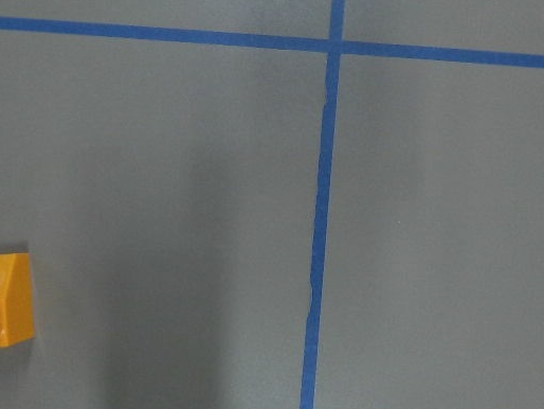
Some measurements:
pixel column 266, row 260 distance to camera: 36.4 centimetres
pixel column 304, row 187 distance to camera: 36.8 centimetres
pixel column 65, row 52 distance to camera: 37.8 centimetres
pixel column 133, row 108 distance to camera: 37.4 centimetres
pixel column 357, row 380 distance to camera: 35.7 centimetres
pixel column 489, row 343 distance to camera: 35.8 centimetres
